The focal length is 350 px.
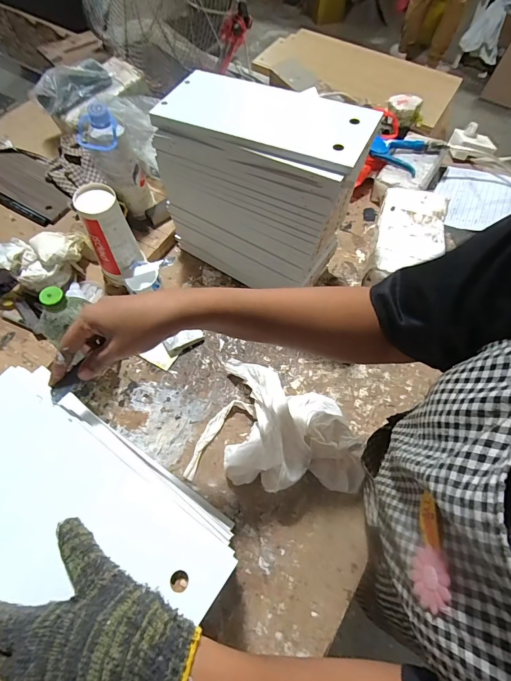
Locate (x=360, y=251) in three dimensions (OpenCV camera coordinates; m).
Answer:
(0.217, -0.184, 0.730)

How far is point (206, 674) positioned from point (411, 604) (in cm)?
15.3

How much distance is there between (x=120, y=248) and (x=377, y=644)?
718 millimetres

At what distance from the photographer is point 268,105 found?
0.533 m

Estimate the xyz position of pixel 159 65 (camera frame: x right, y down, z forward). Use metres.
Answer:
(-0.228, -0.650, 0.835)

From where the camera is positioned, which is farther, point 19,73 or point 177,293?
point 19,73

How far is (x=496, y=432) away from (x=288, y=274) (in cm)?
43.9

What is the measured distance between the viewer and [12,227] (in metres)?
0.735

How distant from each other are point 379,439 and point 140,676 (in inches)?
14.58

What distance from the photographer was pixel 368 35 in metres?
2.179

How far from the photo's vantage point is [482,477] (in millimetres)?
197

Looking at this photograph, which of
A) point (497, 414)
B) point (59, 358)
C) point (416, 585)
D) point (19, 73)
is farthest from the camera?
point (19, 73)

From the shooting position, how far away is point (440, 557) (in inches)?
9.56

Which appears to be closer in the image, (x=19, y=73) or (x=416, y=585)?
(x=416, y=585)

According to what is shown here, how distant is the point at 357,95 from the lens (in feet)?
5.108

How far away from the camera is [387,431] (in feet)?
1.578

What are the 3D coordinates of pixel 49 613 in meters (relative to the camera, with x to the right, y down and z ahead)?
(-0.135, 0.179, 0.231)

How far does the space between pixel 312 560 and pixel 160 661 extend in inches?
12.62

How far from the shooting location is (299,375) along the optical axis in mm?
613

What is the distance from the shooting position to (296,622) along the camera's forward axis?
450 mm

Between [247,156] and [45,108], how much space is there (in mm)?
560

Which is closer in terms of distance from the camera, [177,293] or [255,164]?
[177,293]

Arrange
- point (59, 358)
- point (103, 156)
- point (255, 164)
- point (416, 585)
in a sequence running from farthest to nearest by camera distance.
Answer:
point (103, 156), point (255, 164), point (59, 358), point (416, 585)
